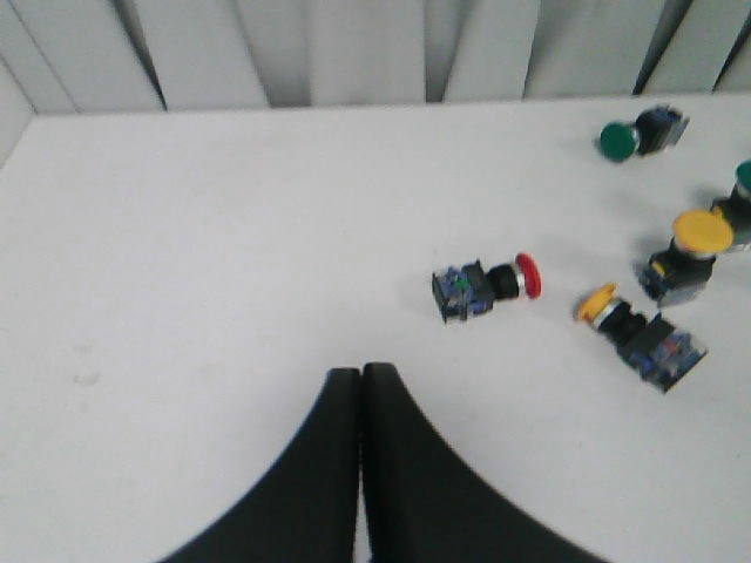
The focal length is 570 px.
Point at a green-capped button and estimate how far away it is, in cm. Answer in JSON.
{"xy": [618, 137], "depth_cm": 50.5}
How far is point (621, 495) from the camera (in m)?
0.35
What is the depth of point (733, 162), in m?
0.52
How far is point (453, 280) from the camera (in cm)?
41.7
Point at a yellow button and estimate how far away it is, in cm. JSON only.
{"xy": [705, 233], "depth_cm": 38.1}
